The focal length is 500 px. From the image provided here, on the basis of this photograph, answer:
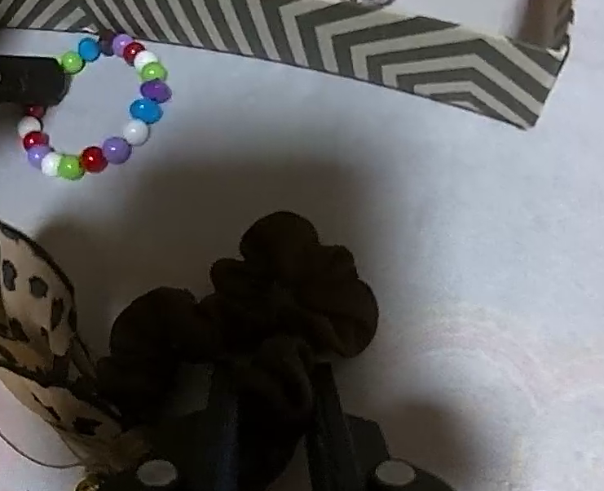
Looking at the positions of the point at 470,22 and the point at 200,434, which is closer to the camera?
the point at 200,434

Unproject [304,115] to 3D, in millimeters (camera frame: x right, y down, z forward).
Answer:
(1, -43, 161)

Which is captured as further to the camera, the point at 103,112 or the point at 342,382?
the point at 103,112

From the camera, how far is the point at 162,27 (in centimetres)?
17.4

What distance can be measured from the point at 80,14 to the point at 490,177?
17.4 cm

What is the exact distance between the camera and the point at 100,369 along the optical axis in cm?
12.0

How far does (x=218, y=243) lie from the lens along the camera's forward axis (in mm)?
148

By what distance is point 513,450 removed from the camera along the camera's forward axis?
4.52 inches

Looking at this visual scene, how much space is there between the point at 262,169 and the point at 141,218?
4.2 cm

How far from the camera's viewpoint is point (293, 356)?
0.349 feet

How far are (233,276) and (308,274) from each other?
0.061 feet

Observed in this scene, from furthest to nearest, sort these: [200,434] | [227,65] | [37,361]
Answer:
[227,65], [37,361], [200,434]

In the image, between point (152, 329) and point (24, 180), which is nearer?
point (152, 329)

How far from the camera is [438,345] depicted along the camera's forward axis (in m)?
0.128

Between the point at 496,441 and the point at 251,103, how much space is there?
13.1 cm

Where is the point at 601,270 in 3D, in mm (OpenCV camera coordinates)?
(89, 7, 129)

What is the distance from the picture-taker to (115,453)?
0.359 ft

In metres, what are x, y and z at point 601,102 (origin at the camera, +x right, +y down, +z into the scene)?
(0.108, -0.051, 0.150)

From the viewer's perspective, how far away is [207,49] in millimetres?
180

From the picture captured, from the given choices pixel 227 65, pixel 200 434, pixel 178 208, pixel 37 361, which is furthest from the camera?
pixel 227 65

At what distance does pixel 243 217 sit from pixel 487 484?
0.103m

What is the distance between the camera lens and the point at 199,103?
6.69 inches

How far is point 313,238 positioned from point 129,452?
7.1 cm
